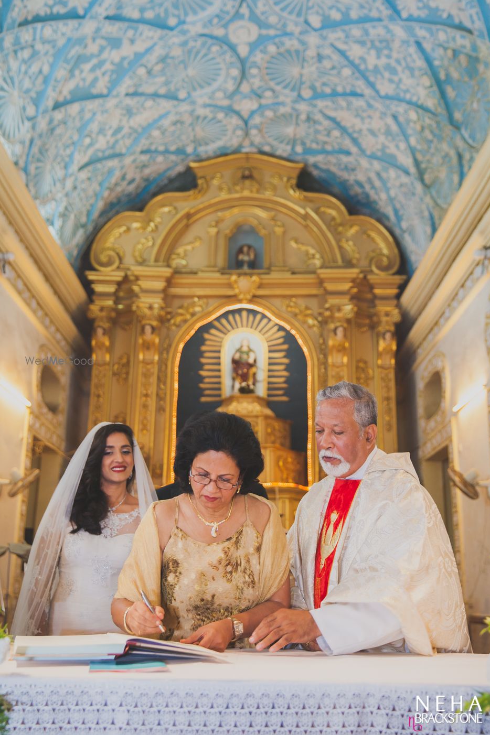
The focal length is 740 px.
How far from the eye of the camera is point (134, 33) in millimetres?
8779

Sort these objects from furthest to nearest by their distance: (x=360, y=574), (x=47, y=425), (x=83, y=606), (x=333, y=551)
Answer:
1. (x=47, y=425)
2. (x=83, y=606)
3. (x=333, y=551)
4. (x=360, y=574)

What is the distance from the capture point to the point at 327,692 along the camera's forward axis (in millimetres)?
1648

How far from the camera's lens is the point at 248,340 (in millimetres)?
11261

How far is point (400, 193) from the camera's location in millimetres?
10733

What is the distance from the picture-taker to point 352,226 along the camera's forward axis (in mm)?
11604

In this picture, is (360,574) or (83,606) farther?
(83,606)

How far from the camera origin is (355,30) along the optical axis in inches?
342

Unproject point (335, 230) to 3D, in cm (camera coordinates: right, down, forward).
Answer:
(142, -215, 1161)

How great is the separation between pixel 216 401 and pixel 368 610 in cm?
872

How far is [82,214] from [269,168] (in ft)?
9.99

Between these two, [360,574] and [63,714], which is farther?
[360,574]

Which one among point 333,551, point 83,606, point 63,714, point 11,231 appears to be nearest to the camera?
point 63,714

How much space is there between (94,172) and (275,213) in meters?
2.87

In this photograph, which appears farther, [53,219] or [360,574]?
[53,219]

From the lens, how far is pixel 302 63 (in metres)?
9.54

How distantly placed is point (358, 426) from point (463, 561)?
5.82m

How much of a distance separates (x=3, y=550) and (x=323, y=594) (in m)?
4.22

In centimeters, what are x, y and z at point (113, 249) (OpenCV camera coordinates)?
(-205, -184, 1154)

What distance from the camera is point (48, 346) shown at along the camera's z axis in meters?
9.72

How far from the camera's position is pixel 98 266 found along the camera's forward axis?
11.5 metres

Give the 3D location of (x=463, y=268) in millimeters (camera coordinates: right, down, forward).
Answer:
(2451, -1116, 8313)

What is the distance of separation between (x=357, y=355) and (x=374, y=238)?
6.21 ft
